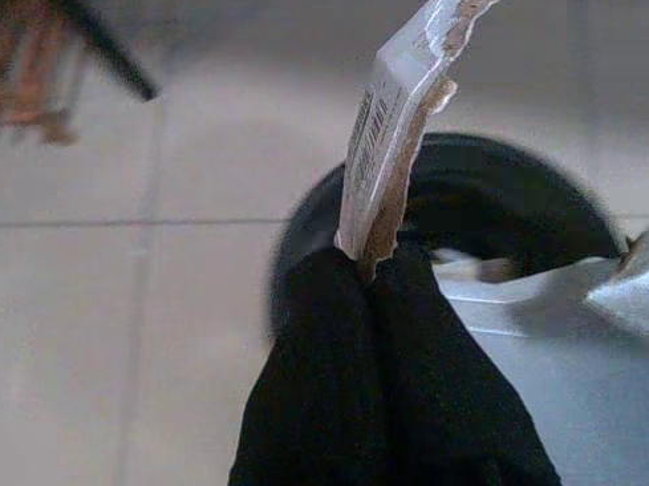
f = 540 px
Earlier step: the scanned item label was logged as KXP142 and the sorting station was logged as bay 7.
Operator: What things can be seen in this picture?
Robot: Black gripper fingers, a torn piece of cardboard with a barcode, a round black object, a pale grey object and a tiled floor.
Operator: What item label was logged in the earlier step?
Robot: KXP142
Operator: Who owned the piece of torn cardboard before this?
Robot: The photo can't show that.
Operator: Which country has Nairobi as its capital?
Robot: Kenya
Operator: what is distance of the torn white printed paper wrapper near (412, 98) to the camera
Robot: 80 millimetres
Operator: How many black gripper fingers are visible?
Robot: Two black gripper fingers are visible.
